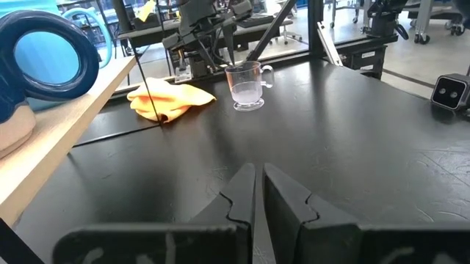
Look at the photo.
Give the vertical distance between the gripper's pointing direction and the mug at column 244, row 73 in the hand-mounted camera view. 0.9 cm up
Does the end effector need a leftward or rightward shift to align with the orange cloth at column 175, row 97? left
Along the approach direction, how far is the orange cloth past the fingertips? about 42.1 cm
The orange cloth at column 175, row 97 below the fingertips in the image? no
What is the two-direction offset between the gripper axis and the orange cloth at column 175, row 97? 14.7 cm left, then 4.7 cm down
